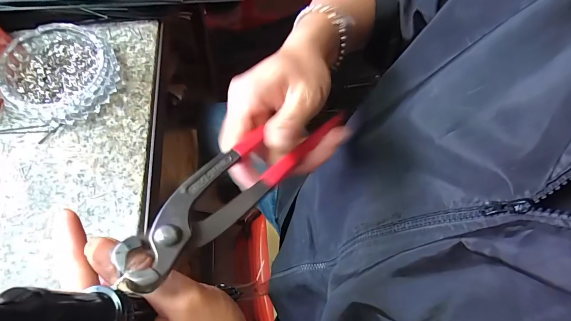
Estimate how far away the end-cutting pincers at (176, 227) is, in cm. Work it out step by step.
Edges: (123, 291), (336, 115)
Actual size ≈ 16.7 cm
Size in pixels = √((336 - 123)² + (291 - 115)²) = 276 px
Focal length ≈ 310 px
Depth = focal length · actual size / size in pixels = 310 · 16.7 / 276 = 18.8 cm
